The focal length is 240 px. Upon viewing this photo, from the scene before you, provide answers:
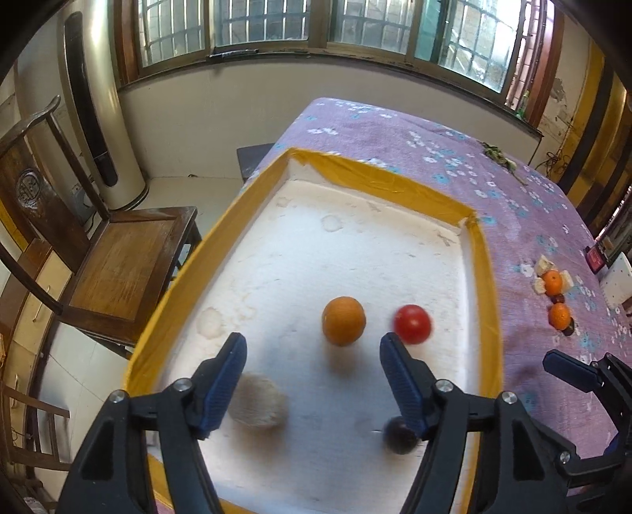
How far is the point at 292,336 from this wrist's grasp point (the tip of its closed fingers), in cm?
4.2

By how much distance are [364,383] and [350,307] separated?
0.186 ft

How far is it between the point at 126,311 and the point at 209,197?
1170 millimetres

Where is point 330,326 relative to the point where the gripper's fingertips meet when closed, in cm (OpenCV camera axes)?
(1.2, 0.0, 2.4)

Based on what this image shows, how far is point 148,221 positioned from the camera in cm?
61.9

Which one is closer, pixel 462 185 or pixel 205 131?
pixel 462 185

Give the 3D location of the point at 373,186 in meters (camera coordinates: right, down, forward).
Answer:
(0.069, -0.096, 0.255)

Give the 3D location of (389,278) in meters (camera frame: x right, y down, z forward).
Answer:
(0.069, 0.006, 0.208)

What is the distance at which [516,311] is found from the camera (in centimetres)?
19.8

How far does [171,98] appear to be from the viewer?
102.8 centimetres

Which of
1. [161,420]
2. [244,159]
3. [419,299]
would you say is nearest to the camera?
[161,420]

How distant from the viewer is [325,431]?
0.436 feet

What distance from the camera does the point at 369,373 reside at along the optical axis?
0.159 metres

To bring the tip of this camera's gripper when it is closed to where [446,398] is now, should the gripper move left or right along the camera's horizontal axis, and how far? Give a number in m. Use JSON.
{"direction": "right", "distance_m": 0.046}

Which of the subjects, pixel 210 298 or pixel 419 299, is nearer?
pixel 210 298

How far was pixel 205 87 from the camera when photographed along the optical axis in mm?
990

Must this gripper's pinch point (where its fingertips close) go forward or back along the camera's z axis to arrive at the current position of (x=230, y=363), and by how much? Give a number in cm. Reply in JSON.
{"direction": "back", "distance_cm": 3.9}

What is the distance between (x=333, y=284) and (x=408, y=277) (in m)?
0.072

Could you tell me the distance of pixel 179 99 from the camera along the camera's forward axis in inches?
40.90

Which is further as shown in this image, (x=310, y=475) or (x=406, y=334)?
(x=406, y=334)

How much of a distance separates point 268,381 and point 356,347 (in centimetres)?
7.4

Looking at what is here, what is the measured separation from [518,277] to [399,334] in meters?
0.209

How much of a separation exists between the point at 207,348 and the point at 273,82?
4.390 feet

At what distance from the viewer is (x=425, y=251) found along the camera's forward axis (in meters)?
0.233

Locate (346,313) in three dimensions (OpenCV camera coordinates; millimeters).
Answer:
(22, 26, 151)

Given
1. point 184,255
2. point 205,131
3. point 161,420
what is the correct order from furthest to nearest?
point 205,131 > point 184,255 > point 161,420

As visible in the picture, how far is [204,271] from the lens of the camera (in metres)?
0.166
